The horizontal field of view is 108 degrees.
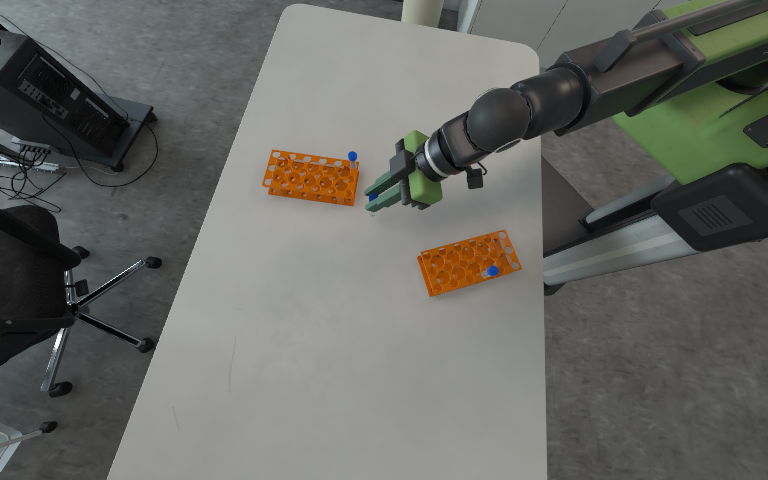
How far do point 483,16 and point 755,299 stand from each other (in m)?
2.070

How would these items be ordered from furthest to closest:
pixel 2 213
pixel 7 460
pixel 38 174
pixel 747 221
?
pixel 38 174
pixel 7 460
pixel 2 213
pixel 747 221

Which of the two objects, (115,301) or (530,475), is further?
(115,301)

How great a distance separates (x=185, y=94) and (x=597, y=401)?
8.766ft

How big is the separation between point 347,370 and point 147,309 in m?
1.220

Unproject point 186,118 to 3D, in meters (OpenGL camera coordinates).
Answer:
(-1.110, 0.683, -1.580)

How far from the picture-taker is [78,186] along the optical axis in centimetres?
142.1

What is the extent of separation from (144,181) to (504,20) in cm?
204.7

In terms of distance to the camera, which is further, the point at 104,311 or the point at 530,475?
the point at 104,311

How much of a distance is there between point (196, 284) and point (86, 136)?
1.279 meters

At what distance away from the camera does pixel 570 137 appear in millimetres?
1722

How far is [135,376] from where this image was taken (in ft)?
3.912

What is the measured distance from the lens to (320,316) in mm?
599

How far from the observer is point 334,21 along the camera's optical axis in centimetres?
85.5

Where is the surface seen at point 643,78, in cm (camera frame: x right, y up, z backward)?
(31.3, 19.5, -33.9)

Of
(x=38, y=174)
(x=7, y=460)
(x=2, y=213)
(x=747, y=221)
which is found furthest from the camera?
(x=38, y=174)

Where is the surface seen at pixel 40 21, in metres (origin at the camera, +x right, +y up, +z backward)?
(-2.092, 1.331, -1.711)

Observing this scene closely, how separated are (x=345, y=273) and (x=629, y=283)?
5.283 feet

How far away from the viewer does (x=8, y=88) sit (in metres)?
0.984

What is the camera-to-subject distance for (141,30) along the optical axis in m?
1.743

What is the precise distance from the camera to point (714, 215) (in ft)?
1.786

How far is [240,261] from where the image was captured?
0.622 meters

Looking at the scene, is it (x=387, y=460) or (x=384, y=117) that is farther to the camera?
(x=384, y=117)
